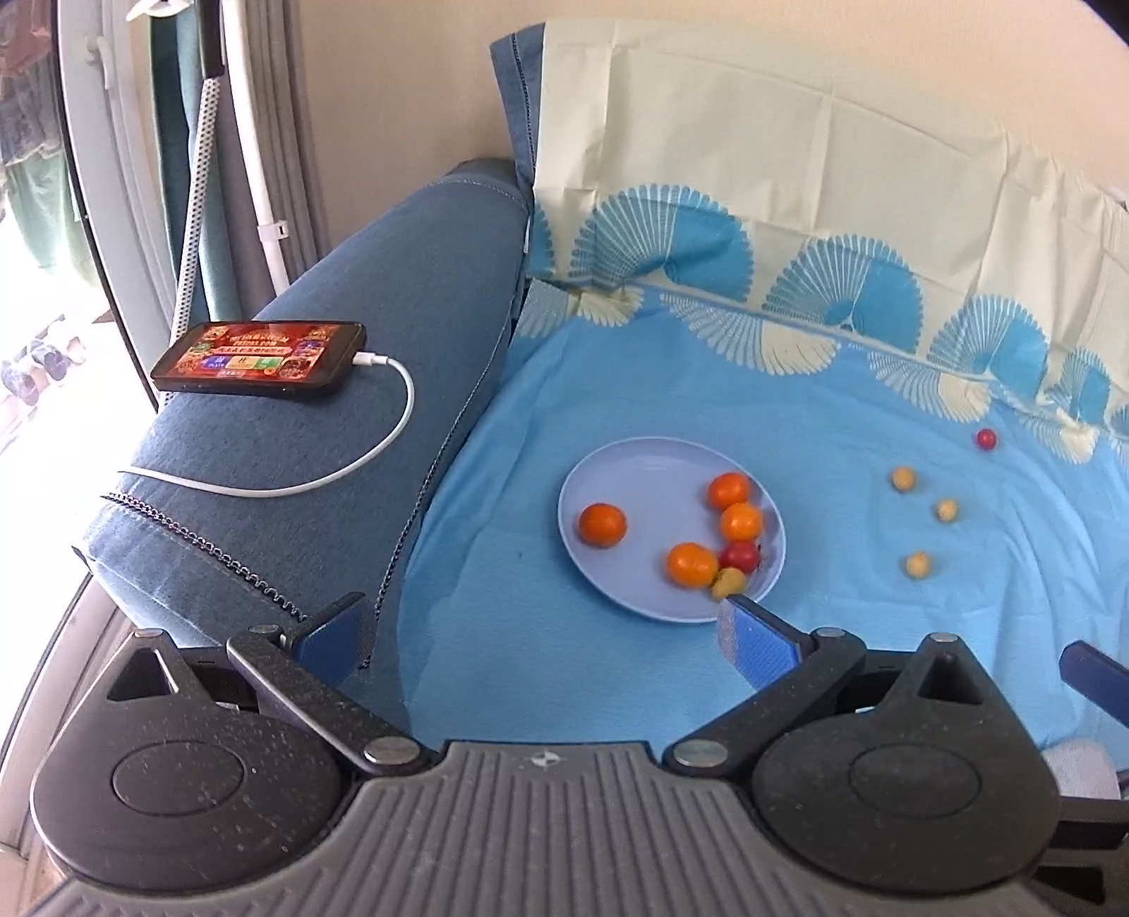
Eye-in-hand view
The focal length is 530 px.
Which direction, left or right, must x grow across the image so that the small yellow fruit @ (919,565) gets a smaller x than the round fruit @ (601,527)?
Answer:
left
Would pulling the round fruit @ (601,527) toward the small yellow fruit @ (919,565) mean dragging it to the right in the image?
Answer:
yes
